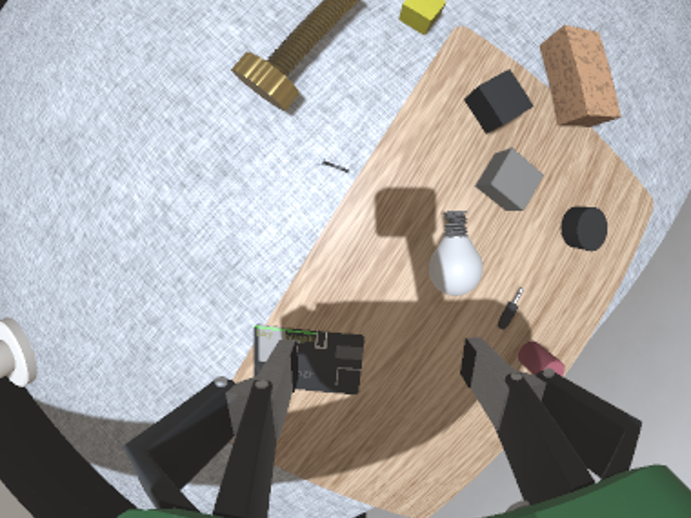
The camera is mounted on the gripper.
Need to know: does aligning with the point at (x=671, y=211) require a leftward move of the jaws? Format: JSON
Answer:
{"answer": false}
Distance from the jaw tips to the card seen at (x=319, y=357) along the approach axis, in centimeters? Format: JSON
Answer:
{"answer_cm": 9.0}
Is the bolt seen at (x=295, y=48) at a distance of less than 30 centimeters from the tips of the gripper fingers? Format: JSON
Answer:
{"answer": true}
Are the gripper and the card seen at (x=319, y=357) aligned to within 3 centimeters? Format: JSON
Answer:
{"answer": false}
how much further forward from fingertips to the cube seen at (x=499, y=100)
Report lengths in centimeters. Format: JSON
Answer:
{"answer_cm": 6.5}
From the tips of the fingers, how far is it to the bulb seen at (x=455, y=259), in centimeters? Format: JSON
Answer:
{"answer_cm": 8.6}
